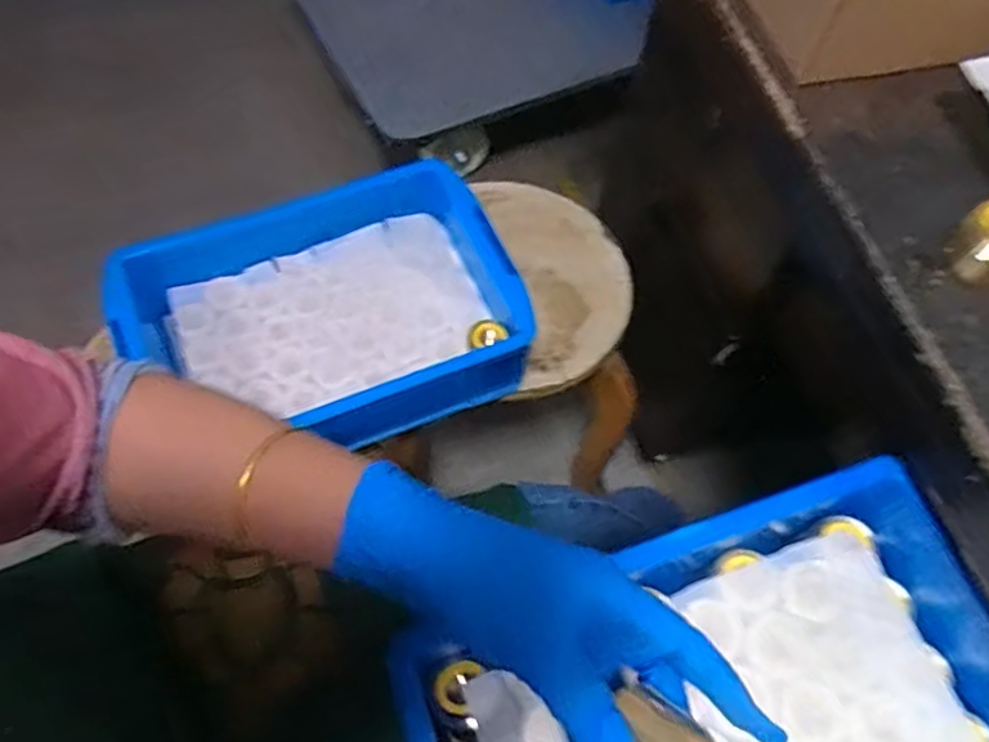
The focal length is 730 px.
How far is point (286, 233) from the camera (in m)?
0.670
